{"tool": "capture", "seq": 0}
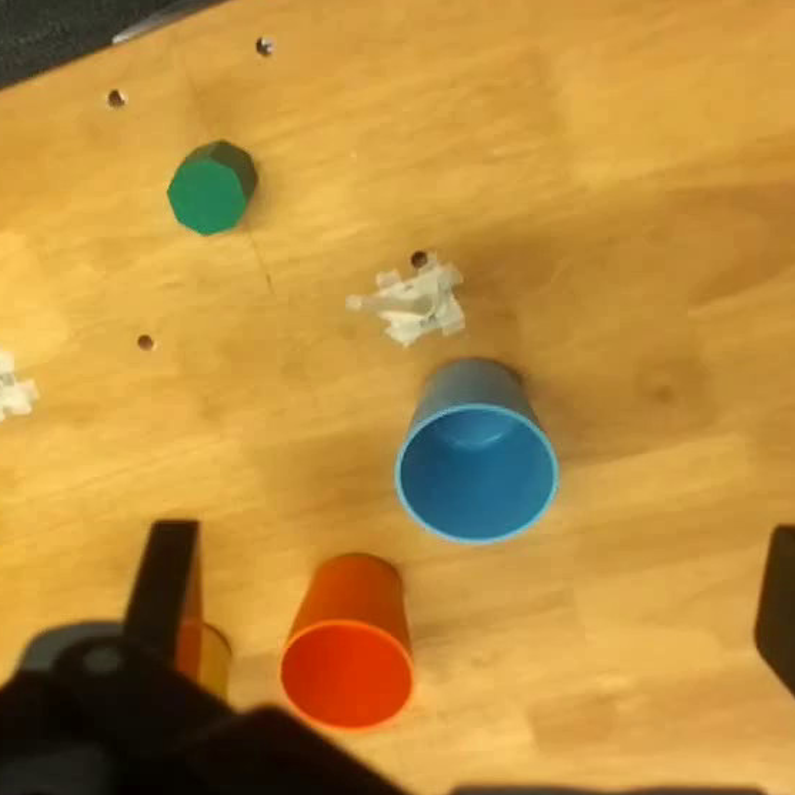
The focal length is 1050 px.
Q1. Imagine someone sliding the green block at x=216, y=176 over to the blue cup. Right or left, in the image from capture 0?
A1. right

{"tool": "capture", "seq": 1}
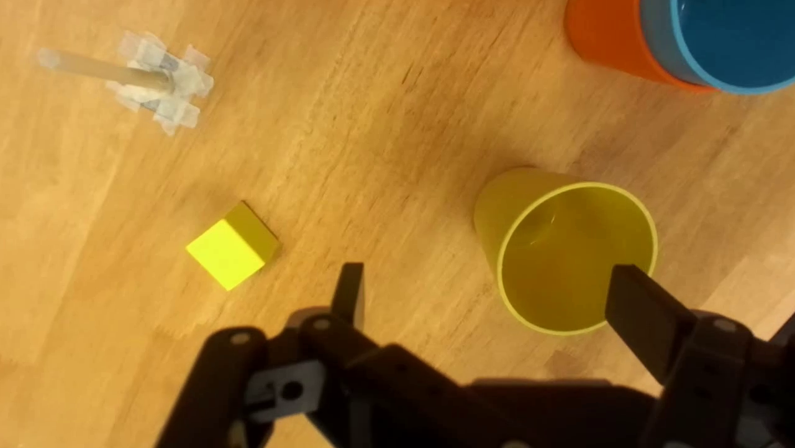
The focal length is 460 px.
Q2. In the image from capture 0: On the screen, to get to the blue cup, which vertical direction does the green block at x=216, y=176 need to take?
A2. down

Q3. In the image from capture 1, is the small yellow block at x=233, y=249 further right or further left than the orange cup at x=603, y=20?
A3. left

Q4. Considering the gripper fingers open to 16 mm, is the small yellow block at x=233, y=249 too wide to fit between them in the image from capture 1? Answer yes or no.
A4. yes

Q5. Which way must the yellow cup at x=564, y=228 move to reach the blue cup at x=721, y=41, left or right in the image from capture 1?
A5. right

